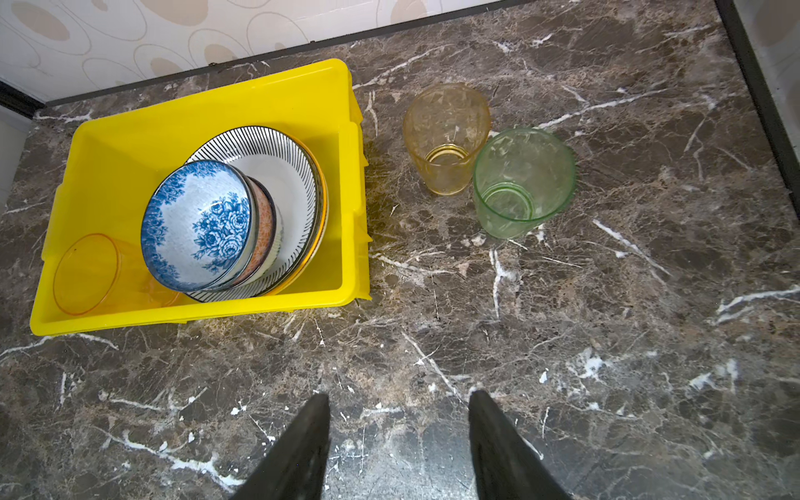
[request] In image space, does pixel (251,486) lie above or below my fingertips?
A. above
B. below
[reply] B. below
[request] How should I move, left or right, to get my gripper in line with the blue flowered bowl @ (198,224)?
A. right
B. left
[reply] B. left
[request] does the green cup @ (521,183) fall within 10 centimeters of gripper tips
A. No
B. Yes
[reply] A. No
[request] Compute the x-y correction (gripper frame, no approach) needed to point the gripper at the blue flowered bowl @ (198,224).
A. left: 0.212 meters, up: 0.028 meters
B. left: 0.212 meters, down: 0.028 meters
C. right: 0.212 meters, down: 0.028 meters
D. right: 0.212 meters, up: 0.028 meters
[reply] B. left: 0.212 meters, down: 0.028 meters
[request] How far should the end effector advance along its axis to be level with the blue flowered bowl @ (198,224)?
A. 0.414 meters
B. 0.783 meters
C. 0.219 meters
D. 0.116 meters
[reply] C. 0.219 meters
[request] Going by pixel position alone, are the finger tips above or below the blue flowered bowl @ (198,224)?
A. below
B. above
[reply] A. below
